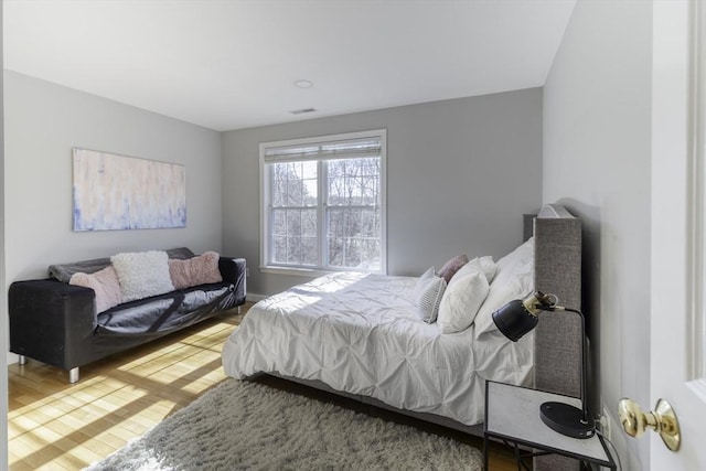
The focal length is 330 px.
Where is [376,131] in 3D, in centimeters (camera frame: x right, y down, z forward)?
(27, -120, 377)

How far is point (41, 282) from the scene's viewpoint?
270 cm

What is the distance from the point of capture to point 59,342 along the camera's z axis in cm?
244

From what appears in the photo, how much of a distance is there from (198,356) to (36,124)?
250 cm

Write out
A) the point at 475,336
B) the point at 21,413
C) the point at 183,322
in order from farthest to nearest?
the point at 183,322 > the point at 21,413 > the point at 475,336

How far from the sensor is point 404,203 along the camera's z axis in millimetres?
3688

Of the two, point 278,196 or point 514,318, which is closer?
point 514,318

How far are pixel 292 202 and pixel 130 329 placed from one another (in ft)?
7.68

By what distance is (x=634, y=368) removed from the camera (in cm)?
103

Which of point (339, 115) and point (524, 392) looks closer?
point (524, 392)

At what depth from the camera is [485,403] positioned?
1.30 metres

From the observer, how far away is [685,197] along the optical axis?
0.47 m

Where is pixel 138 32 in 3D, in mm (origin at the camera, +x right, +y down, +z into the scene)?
(-1428, -1351, 2174)

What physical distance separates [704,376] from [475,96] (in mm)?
3390

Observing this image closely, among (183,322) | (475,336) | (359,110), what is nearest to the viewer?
(475,336)

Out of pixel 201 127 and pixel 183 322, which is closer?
pixel 183 322

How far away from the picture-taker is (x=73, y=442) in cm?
183

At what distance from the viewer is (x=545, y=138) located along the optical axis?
9.81 ft

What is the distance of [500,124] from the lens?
325 cm

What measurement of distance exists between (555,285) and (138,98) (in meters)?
4.04

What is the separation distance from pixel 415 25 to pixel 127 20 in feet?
5.95

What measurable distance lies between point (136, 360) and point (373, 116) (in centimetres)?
341

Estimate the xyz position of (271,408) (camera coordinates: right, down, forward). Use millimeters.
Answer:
(-522, 1114, 2102)
